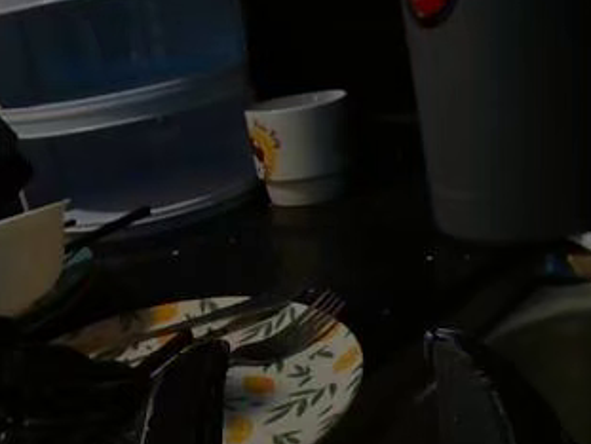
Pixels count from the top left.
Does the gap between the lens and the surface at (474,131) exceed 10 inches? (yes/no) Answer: Yes
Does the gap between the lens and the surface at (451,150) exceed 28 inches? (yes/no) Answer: No
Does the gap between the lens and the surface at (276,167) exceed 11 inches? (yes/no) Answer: Yes
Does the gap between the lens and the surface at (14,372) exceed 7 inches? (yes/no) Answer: Yes
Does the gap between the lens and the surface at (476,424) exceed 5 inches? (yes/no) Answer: No
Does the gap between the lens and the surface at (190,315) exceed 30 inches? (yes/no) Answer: No
